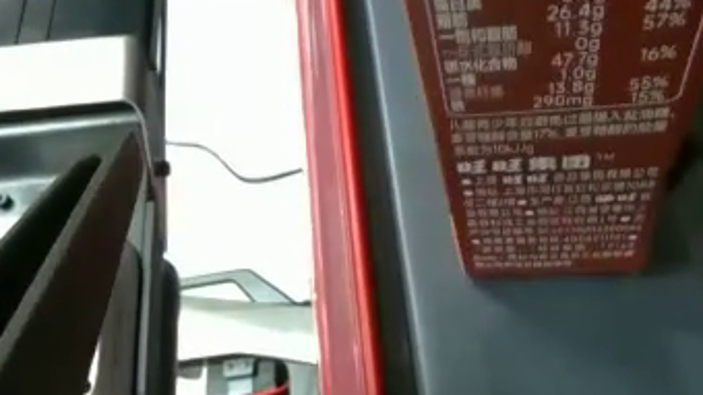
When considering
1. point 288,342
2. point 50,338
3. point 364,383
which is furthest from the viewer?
point 288,342

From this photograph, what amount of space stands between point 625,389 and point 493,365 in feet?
0.10

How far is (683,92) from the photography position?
10.7cm

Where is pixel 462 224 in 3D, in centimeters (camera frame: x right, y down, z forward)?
(2.4, 0.6, 15.1)

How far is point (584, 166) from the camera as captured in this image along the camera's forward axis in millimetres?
127

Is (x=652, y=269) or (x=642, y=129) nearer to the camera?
(x=642, y=129)

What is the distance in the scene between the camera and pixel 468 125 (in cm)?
12.0

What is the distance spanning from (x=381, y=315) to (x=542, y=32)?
9.9 cm

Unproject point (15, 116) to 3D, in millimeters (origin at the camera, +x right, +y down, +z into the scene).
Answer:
(-184, -44, 367)

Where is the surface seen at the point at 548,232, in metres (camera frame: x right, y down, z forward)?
(0.043, 0.008, 0.150)

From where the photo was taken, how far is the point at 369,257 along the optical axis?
185mm

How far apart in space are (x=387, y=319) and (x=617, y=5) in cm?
10.7

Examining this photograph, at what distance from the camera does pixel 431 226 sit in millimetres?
188

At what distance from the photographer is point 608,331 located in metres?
0.16

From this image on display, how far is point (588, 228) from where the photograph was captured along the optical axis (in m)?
0.15

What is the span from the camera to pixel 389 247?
0.616 feet

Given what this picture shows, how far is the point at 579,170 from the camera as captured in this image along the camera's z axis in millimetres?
128

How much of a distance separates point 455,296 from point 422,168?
0.04m

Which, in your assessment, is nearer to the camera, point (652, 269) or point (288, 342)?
point (652, 269)

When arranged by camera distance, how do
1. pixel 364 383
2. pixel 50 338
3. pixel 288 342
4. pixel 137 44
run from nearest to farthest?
pixel 50 338, pixel 364 383, pixel 137 44, pixel 288 342

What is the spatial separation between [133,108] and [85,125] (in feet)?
0.09
